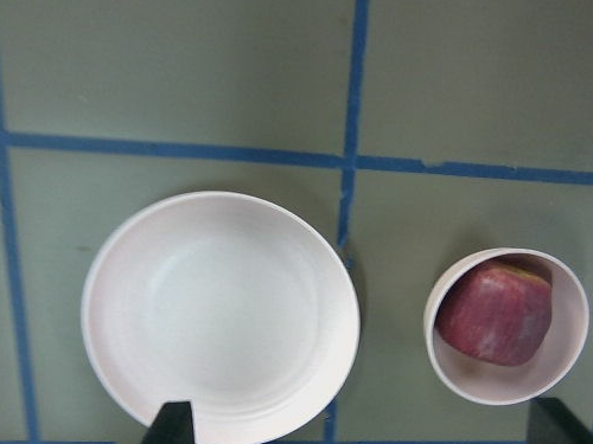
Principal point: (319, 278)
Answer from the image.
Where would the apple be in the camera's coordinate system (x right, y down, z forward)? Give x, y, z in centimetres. (12.3, 2.4, 38.8)
